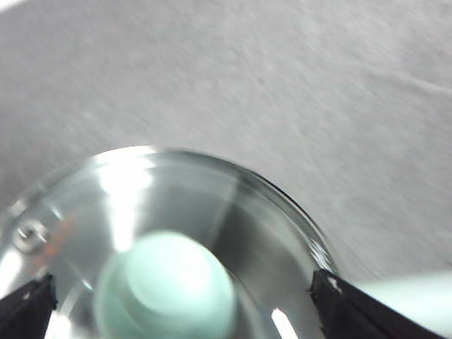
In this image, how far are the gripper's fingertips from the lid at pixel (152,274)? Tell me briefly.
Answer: My estimate: 1.1 centimetres.
